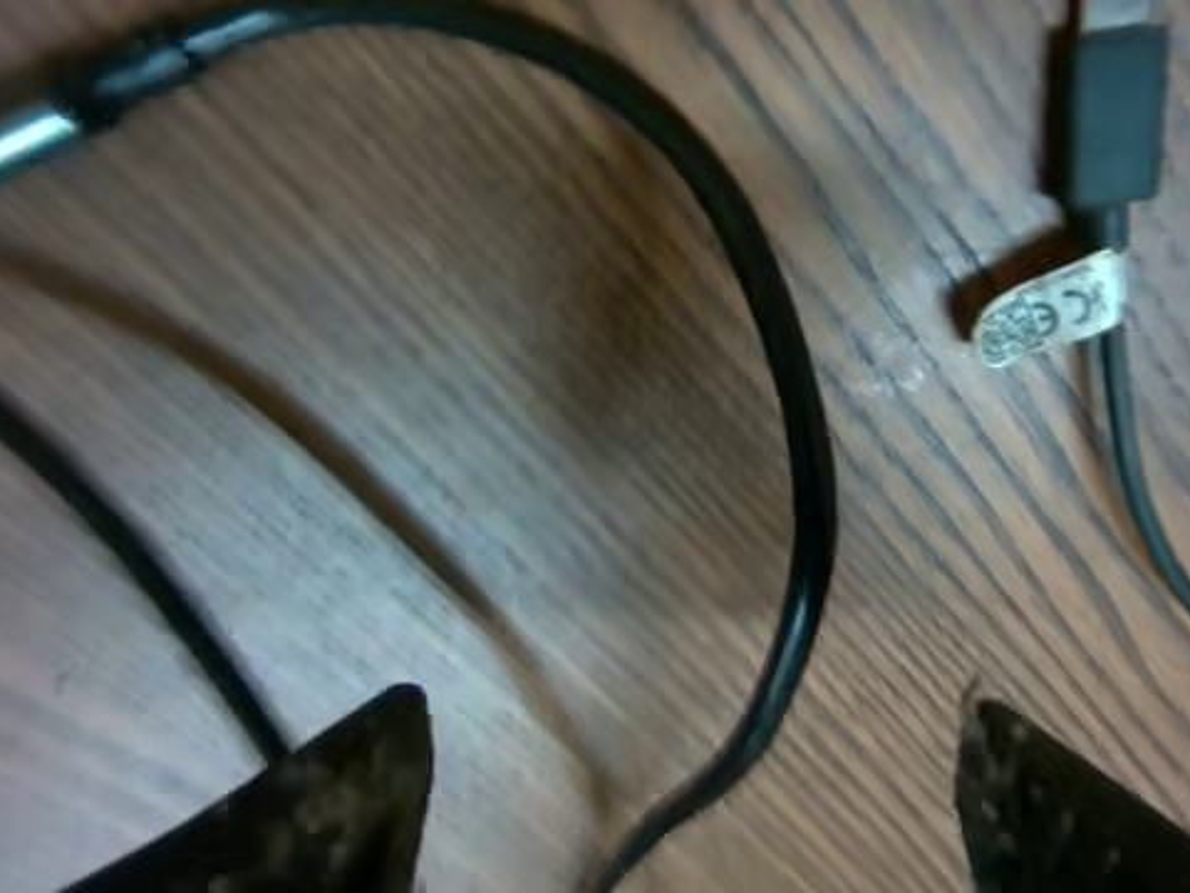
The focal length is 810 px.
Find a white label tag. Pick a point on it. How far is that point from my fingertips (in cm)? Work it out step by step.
Where the fingertips would meet: at (698, 733), depth ~ 9.5 cm
White label tag: at (1057, 313), depth ~ 11.1 cm
Ahead = object depth - fingertip depth = 11.1 - 9.5 = 1.6 cm
Right of the fingertips ~ 4.9 cm
Down from the fingertips ~ -5.2 cm
Distance = sqrt(ahead**2 + right**2 + down**2) = sqrt(1.6**2 + 4.9**2 + (-5.2)**2) = 7.3 cm
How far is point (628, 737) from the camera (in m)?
0.146
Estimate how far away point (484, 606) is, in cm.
13.3
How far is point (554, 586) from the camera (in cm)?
13.3
